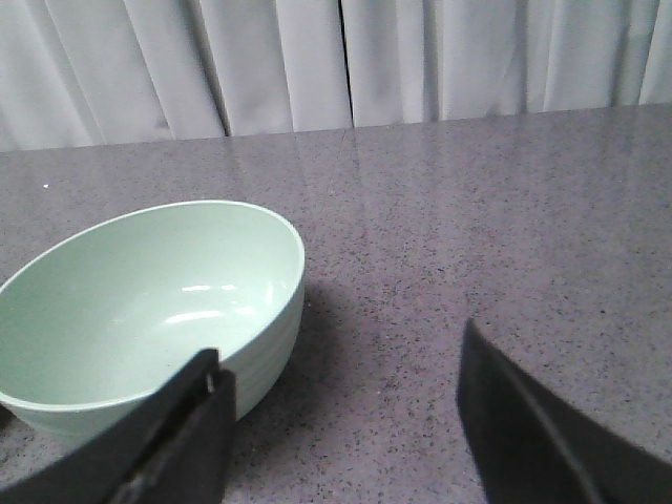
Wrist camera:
The z-distance from the camera to the spot at x=284, y=230 is 35.6 cm.
The Euclidean distance from the spot at x=400, y=230 to the spot at x=353, y=287 measures 9.8 cm.
The spot at x=656, y=60 sits 66.4 cm from the camera.
The range from the camera to the spot at x=515, y=326 is 38.3 cm.
The actual distance between the spot at x=590, y=200 and the spot at x=284, y=230 is close to 33.2 cm.
